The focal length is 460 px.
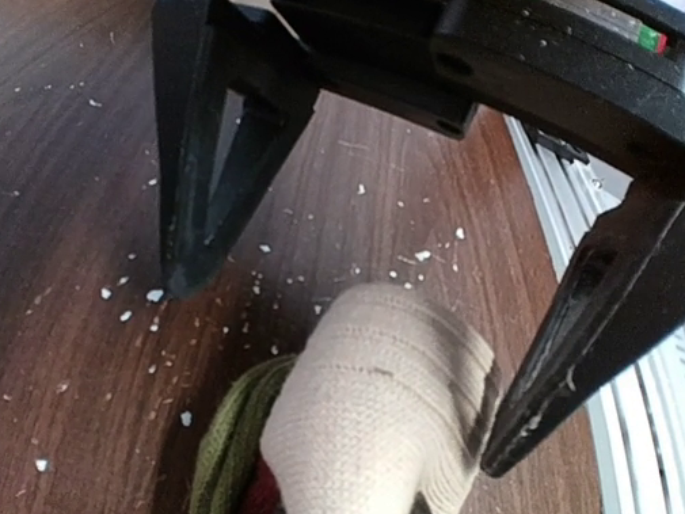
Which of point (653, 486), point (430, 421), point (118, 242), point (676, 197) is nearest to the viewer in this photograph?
point (676, 197)

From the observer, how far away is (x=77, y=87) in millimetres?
173

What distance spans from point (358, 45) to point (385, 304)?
0.066 meters

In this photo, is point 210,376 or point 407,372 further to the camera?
point 210,376

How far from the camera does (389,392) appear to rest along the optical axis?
84 mm

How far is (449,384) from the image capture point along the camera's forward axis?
0.095m

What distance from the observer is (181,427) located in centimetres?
11.1

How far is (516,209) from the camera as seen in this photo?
0.838ft

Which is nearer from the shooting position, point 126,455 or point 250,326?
point 126,455

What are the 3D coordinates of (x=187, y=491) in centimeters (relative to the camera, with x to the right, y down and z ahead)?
(-4.0, 5.9, 10.1)

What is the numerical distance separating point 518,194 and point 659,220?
0.215 m

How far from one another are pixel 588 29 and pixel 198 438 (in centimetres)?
12.7

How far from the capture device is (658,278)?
0.210 feet

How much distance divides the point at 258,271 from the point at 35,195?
0.085m

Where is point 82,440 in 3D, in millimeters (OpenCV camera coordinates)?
(-67, 46, 97)

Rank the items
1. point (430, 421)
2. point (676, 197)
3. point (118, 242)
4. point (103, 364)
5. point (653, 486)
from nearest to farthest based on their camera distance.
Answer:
point (676, 197) → point (430, 421) → point (103, 364) → point (118, 242) → point (653, 486)

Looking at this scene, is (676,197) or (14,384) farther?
(14,384)

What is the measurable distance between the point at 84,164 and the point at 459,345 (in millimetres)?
143

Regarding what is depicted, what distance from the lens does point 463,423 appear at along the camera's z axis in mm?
95

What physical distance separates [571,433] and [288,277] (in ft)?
0.438

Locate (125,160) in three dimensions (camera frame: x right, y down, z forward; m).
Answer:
(-0.083, -0.038, 0.159)

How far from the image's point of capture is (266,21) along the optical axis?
104mm

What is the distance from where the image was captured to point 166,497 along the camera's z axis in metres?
0.098
